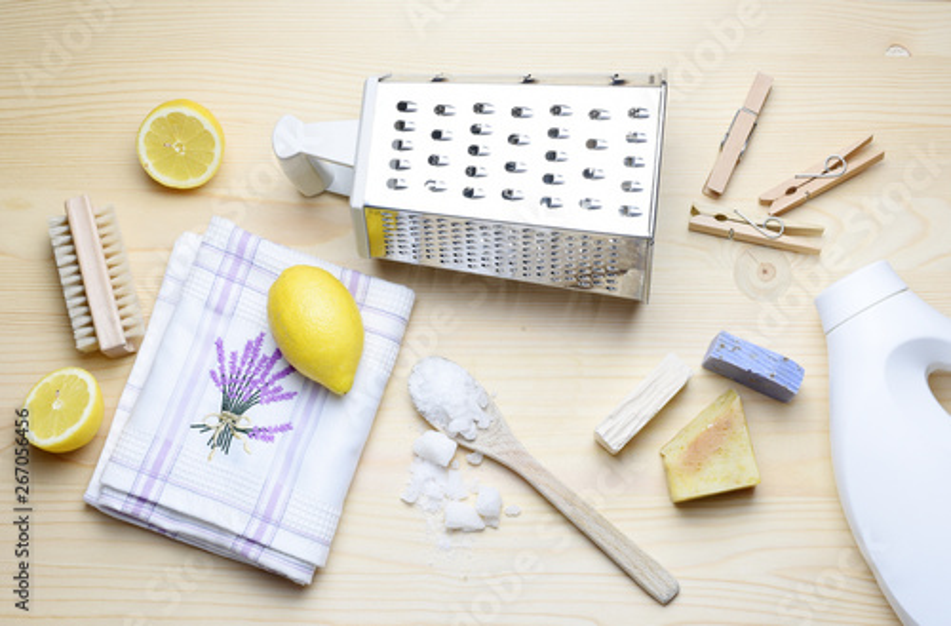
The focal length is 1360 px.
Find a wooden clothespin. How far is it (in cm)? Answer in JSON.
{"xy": [756, 231], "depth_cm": 74.0}
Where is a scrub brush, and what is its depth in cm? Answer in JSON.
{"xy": [96, 280], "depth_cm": 73.8}
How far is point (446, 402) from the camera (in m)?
0.725
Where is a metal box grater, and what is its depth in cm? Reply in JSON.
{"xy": [499, 176], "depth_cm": 70.0}
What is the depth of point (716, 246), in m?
0.746
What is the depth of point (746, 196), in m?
0.751
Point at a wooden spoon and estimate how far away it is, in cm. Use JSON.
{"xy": [533, 474], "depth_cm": 72.2}
